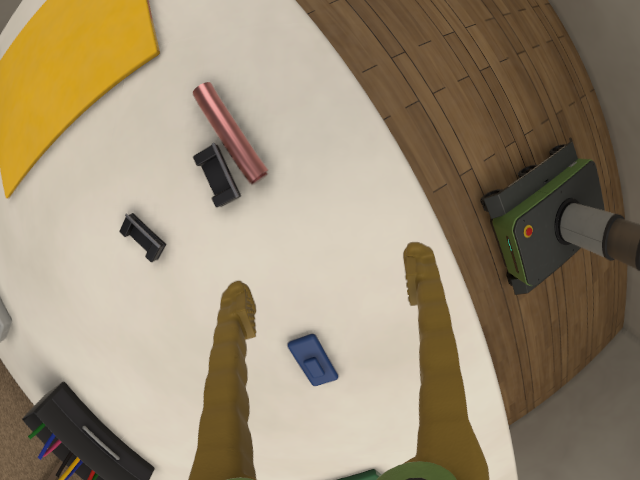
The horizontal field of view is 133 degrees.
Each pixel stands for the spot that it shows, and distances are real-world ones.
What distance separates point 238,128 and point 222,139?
0.84 inches

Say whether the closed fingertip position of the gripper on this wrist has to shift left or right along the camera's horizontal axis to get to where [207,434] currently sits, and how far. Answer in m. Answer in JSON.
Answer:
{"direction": "left", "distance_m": 0.036}

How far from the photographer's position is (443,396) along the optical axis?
0.186ft

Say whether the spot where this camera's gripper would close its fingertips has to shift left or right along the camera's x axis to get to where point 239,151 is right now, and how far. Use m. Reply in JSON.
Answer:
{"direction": "left", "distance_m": 0.090}

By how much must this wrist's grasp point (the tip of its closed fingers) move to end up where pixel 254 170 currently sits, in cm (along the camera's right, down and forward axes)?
(-7.4, -9.9, 11.0)

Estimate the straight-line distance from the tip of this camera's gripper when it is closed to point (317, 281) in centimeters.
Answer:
17.0

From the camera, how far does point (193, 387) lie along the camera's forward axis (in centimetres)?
39.5

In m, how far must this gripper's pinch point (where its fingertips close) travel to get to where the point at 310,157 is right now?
0.176

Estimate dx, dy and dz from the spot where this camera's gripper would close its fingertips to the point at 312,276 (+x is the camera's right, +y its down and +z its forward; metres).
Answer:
(-0.014, 0.020, 0.166)

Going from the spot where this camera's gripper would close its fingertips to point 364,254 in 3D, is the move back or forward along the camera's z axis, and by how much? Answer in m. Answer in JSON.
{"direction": "forward", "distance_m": 0.158}

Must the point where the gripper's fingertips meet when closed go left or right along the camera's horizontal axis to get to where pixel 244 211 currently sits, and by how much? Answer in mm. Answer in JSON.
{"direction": "left", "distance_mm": 94}

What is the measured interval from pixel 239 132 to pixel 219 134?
2.3 centimetres

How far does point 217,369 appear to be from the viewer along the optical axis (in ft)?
0.299

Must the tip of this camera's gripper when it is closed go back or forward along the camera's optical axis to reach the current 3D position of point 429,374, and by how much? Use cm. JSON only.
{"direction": "back", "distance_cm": 10.5}

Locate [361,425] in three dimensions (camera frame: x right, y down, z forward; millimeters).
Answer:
(74, 329, 410)

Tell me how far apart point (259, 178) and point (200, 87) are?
5.08 inches

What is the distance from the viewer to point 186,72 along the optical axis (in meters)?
0.274

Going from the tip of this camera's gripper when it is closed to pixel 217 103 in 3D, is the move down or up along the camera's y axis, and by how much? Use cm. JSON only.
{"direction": "up", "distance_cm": 17.6}

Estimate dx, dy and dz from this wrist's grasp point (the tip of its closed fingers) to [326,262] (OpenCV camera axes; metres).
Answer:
(0.003, 0.002, 0.161)

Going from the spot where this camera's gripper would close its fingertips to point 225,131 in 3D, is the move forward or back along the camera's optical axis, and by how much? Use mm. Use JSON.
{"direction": "forward", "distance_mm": 99}
